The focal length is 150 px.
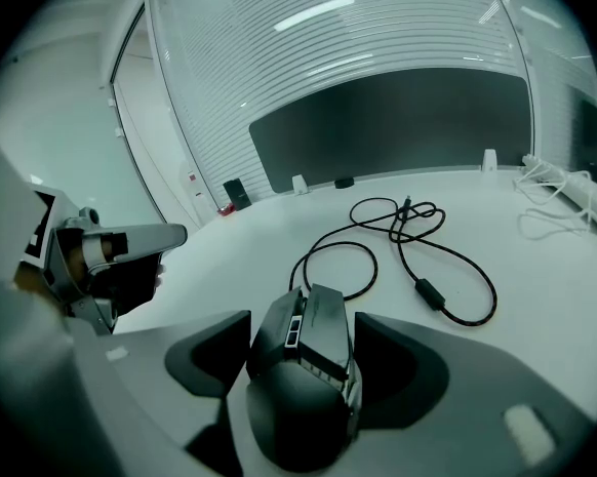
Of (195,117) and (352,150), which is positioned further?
(195,117)

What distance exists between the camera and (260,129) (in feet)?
1.302

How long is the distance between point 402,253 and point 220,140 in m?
0.663

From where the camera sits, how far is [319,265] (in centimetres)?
17.6

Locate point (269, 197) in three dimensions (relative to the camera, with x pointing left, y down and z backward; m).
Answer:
(0.109, -0.153, -0.563)

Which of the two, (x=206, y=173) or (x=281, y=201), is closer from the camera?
(x=281, y=201)

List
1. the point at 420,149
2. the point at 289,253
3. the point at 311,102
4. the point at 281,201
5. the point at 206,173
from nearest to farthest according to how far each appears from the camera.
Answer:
the point at 289,253, the point at 420,149, the point at 311,102, the point at 281,201, the point at 206,173

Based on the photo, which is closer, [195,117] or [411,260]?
[411,260]

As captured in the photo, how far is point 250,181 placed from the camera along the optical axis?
1.812ft

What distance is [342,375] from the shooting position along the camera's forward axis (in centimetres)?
6.0

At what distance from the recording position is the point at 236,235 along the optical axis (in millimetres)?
355

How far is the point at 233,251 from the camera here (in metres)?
0.284

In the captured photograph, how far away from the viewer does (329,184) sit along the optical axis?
43.2 cm

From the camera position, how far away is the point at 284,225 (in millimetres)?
306

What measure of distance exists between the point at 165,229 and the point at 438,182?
17.86 inches

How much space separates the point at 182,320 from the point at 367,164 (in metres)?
0.483

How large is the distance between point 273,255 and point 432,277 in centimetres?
19.4

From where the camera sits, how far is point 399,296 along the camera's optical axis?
0.108 metres

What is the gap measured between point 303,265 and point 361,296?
8.1 cm

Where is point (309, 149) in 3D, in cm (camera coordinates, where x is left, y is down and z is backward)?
(-2.8, -24.3, -38.7)

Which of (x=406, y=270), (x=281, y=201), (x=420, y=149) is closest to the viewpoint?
(x=406, y=270)

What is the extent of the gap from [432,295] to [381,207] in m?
0.183

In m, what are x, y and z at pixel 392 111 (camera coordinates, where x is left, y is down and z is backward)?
(-0.209, -0.287, -0.256)
